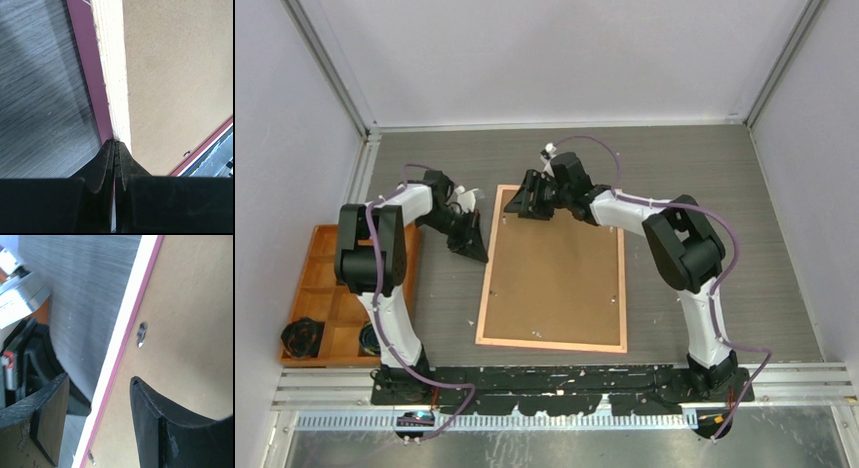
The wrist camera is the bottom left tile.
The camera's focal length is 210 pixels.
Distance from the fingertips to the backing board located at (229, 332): 10 centimetres.
